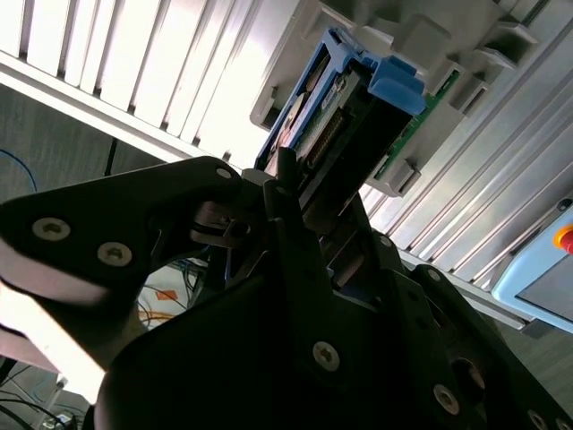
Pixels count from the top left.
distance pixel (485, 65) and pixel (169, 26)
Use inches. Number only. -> 12.6
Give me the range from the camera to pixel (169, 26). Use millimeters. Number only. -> 354
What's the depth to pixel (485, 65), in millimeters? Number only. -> 352
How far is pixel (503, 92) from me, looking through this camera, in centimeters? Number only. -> 37.5
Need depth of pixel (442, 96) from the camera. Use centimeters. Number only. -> 34.7
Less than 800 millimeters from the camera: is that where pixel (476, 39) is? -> yes
